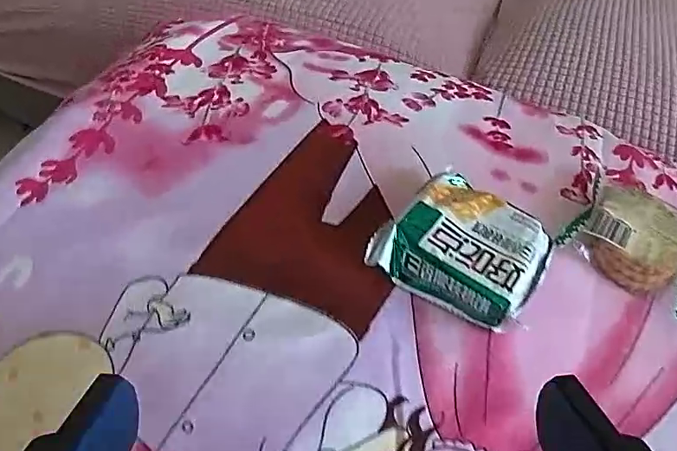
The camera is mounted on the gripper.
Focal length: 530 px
true width of the green snack packet at (x=462, y=260): 6.3 cm
sensor-to-green snack packet at (x=462, y=260) distance: 20.7 cm
